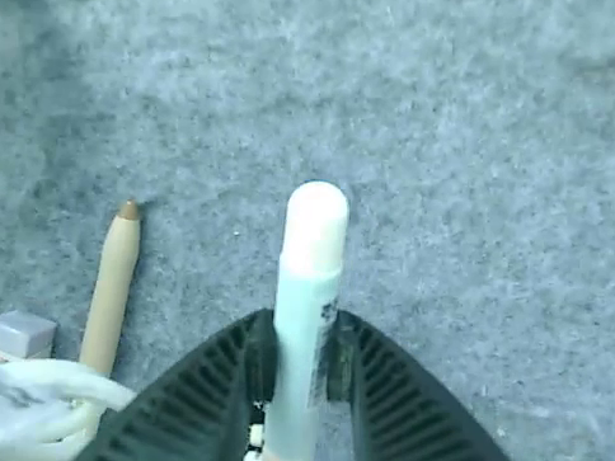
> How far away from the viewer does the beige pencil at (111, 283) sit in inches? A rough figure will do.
Maybe 7 inches.
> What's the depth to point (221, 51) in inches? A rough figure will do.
The depth is 7 inches.
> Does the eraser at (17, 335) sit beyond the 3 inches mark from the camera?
yes
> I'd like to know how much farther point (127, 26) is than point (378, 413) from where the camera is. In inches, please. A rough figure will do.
It's 3 inches farther away.
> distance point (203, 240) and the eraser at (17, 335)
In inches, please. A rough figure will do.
The distance is about 3 inches.
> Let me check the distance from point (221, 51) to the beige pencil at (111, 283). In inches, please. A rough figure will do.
The distance is about 3 inches.
